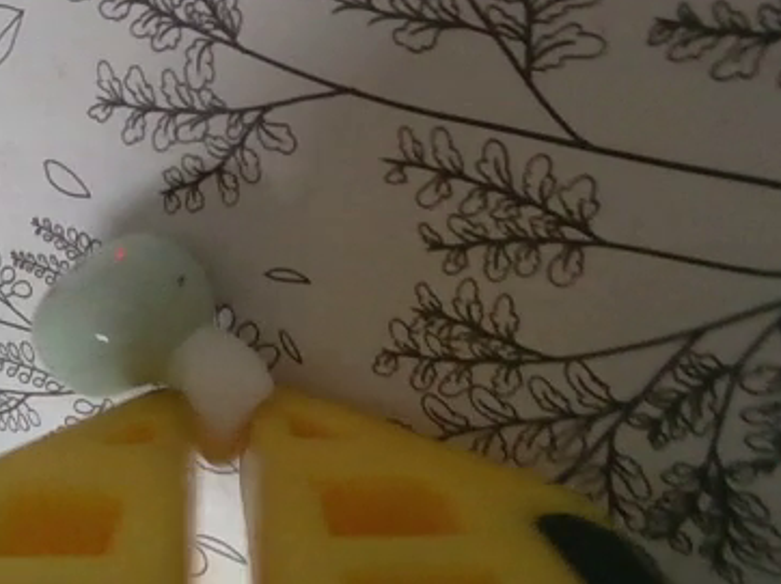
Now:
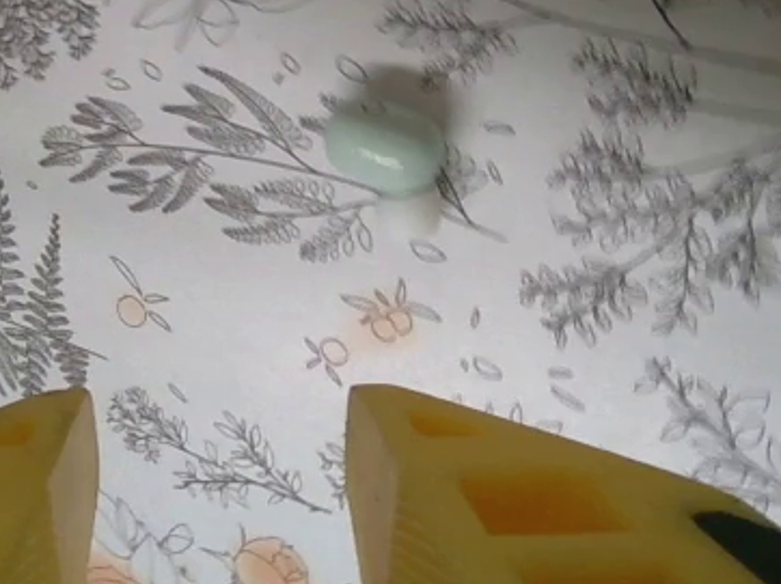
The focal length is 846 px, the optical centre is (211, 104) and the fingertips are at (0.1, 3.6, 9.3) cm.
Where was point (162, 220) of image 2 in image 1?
out of view
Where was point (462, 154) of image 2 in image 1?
[238, 315]
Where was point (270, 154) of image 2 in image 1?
out of view
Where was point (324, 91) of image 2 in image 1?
[35, 212]
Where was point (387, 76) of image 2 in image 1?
[115, 190]
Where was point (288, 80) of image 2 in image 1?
out of view
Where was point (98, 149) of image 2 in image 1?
out of view
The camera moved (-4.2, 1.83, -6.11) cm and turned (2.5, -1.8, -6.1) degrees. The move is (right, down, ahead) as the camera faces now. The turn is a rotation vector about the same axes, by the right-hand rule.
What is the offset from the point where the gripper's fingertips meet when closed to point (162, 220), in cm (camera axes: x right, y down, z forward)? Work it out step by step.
Same point in image 1: out of view, so can't triangulate
Estimated depth ≈ 19.1 cm
Right of the camera = (x − centre x) × depth / focal length = (162 − 211) × 19.1 / 846 = -1.1 cm
Down from the camera = (y − centre y) × depth / focal length = (220 − 104) × 19.1 / 846 = 2.6 cm
Offset = (right, down, depth) − fingertips = (-1.1, 2.6, 19.1) − (0.1, 3.6, 9.3) = (-1.2, -1.0, 9.8) cm
Between the fingers? no
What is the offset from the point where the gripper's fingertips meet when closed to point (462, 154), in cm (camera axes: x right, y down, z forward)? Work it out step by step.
Same point in image 1: (238, 315)
Lens distortion: small
Without the rotation = (238, 315) rotated by (-2.5, 1.8, 6.1) degrees = (240, 358)
Disparity in x = 240 − 462 = -222 px
Pixels from centre = 240 − 211 = 29 px
Depth = (focal length × move right − pixels from centre × move ahead) / disparity = (846 × (-4.2) − 29 × (-6.11)) / (-222) = (-3553.2 − (-177.19)) / (-222) = -3376.01 / (-222) = 15.2 cm
Right of the camera = (x − centre x) × depth / focal length = (462 − 211) × 15.2 / 846 = 4.5 cm
Down from the camera = (y − centre y) × depth / focal length = (154 − 104) × 15.2 / 846 = 0.9 cm
Offset = (right, down, depth) − fingertips = (4.5, 0.9, 15.2) − (0.1, 3.6, 9.3) = (4.4, -2.7, 5.9) cm
Between the fingers? no
